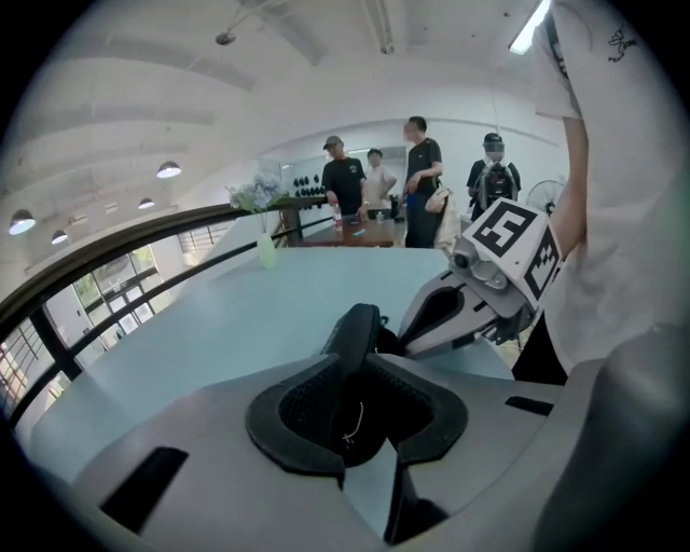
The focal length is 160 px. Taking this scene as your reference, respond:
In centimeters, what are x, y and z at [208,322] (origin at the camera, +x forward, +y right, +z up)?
(27.8, -30.1, -10.3)

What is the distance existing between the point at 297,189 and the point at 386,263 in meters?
4.986

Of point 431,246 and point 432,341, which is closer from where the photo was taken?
point 432,341

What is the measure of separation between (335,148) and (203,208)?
1.563 m

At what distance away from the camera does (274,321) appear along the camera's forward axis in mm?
284

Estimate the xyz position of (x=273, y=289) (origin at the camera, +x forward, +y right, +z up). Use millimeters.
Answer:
(398, -197, -38)

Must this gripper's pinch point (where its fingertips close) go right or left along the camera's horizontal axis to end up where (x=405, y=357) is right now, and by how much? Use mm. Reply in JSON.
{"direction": "right", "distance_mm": 50}

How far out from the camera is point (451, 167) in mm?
2090

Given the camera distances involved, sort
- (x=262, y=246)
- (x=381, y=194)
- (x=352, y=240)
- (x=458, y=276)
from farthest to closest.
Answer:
(x=381, y=194)
(x=352, y=240)
(x=262, y=246)
(x=458, y=276)

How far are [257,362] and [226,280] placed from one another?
0.405 metres

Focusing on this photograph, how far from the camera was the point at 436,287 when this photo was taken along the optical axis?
18.4 cm

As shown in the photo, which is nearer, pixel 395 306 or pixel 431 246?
pixel 395 306

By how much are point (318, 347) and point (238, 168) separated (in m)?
4.307

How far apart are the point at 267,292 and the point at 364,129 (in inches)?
122.10

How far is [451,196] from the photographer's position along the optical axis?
90.5 centimetres

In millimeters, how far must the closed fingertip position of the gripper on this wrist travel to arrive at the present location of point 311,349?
141

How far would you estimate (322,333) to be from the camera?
9.88 inches

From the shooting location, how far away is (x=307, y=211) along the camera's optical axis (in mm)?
4059

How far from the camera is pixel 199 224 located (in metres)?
0.505

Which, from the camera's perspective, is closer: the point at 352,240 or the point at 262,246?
the point at 262,246

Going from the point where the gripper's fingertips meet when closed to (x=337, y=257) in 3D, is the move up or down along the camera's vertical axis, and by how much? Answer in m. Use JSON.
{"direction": "up", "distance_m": 0.118}

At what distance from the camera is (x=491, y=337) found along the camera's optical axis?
12.6cm

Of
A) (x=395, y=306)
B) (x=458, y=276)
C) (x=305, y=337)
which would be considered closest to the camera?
(x=458, y=276)

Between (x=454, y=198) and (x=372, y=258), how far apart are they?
2.789 feet

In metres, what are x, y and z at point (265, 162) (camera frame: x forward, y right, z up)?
(3.252, -2.038, 2.750)

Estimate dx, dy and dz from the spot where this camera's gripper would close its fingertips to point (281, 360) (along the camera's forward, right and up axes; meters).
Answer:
(0.095, -0.103, -0.068)

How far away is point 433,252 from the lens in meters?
0.555
